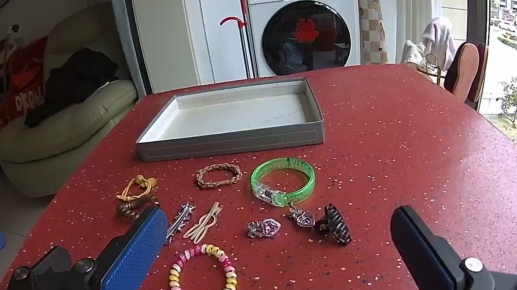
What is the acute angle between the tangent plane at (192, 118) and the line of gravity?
around 89 degrees
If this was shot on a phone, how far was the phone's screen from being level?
around 59 degrees
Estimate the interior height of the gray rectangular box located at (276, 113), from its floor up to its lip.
around 30 mm
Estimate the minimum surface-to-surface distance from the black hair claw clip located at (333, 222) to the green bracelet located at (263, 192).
around 44 mm
